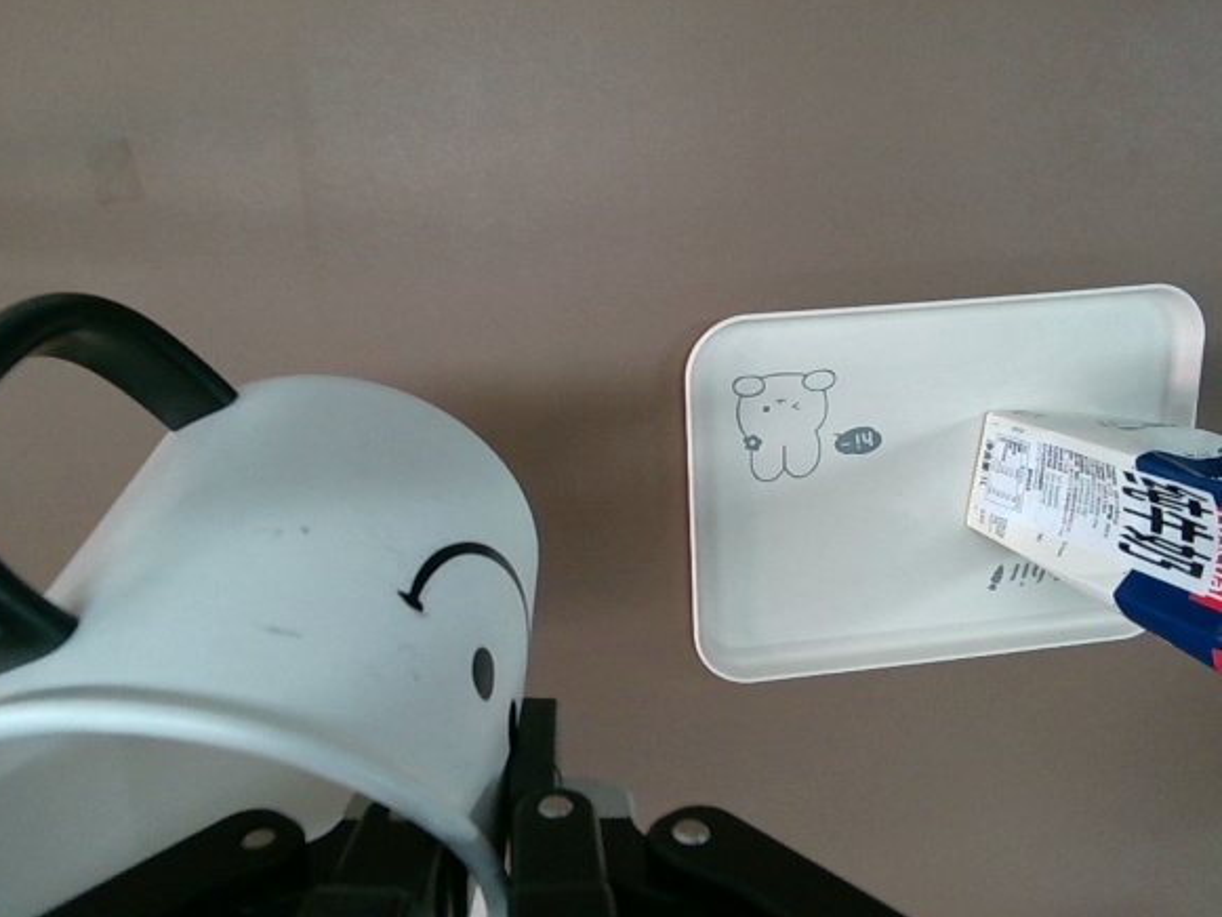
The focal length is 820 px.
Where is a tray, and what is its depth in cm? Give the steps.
Pixel: (836, 419)
Edges: (935, 304), (962, 656)
Size in pixels = √((962 - 935)² + (656 - 304)²) = 353 px
Physical size ≈ 21.8 cm
Depth = focal length · physical size / size in pixels = 820 · 21.8 / 353 = 50.6 cm
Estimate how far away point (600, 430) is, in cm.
45.5
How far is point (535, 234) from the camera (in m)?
0.43
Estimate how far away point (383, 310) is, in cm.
43.1
